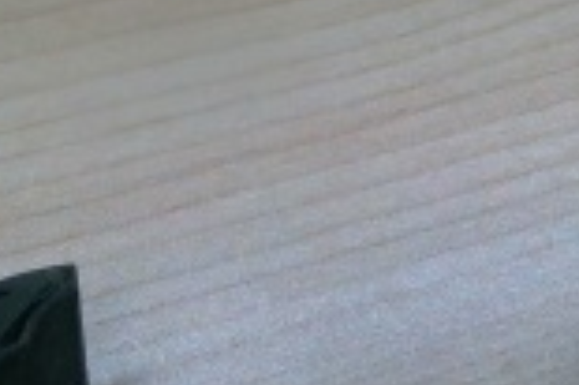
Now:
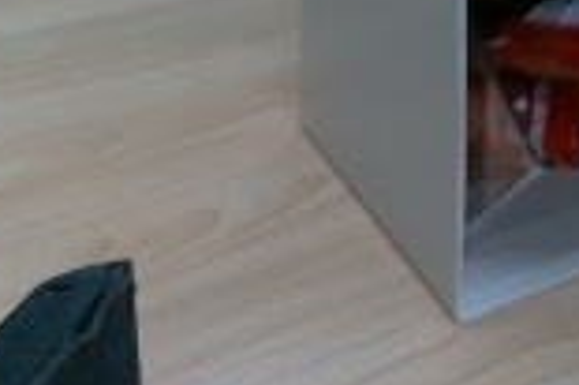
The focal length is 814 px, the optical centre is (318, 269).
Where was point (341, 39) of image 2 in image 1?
out of view
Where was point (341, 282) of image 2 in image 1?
out of view
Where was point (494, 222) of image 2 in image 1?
out of view
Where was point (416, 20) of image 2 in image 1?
out of view
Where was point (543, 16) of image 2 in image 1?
out of view
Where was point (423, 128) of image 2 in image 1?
out of view
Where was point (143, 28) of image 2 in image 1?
out of view
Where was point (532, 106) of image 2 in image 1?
out of view
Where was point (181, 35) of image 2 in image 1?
out of view
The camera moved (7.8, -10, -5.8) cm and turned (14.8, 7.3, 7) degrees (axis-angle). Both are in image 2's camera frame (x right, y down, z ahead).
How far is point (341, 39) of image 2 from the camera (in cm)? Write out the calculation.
Match in image 1: out of view, so can't triangulate
Depth by eye ≈ 29.2 cm
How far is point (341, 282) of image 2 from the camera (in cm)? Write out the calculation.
Match in image 1: out of view, so can't triangulate
Depth by eye ≈ 29.2 cm
